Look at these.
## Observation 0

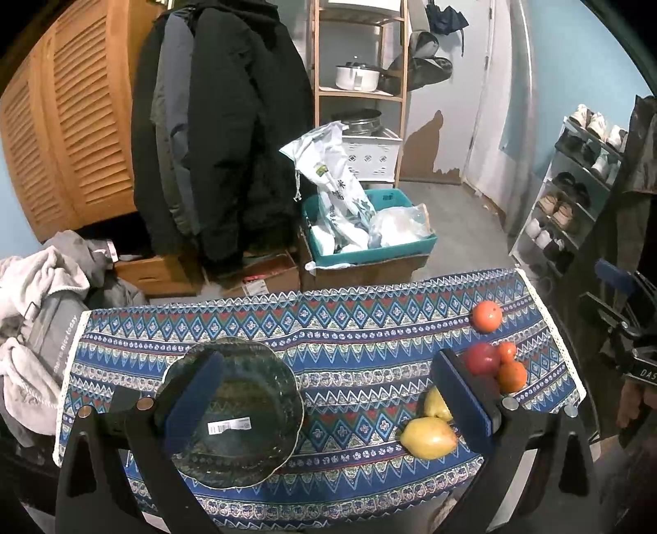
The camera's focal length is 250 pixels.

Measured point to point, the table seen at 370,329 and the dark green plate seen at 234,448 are 31.3 cm apart.
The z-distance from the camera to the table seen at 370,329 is 45.2 cm.
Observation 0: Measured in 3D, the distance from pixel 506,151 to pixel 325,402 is 189.3 cm.
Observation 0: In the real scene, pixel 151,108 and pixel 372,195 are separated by 72.0 cm, point to point.
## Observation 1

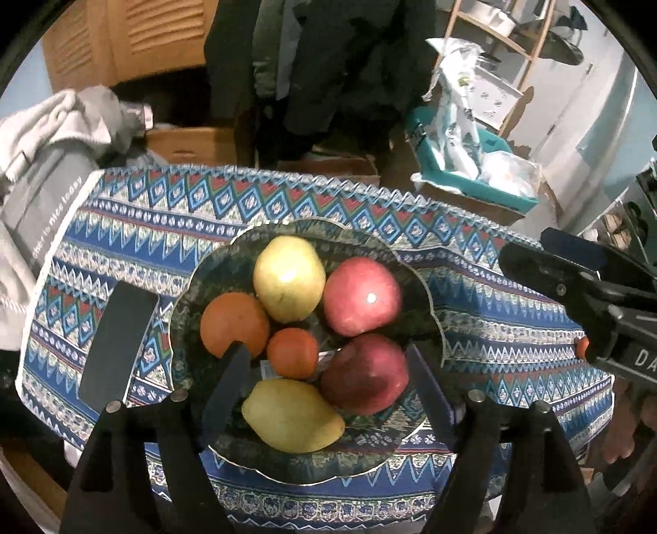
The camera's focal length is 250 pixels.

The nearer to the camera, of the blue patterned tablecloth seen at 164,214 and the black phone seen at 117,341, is the black phone.
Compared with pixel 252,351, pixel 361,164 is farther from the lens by 48.1 cm.
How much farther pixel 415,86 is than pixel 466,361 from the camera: 15.8 cm.
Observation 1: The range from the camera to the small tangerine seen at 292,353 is 19.8 cm.
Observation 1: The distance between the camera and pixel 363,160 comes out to 68.9 cm.
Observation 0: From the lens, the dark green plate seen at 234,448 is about 29.6 cm away.
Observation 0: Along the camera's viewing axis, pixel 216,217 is 55.9 cm out.
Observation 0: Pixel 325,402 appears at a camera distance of 33.9 cm.
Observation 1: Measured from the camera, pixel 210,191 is 28.9 cm away.
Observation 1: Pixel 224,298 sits 20.5 cm from the camera.
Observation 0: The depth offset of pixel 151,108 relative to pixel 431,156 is -120.5 cm.
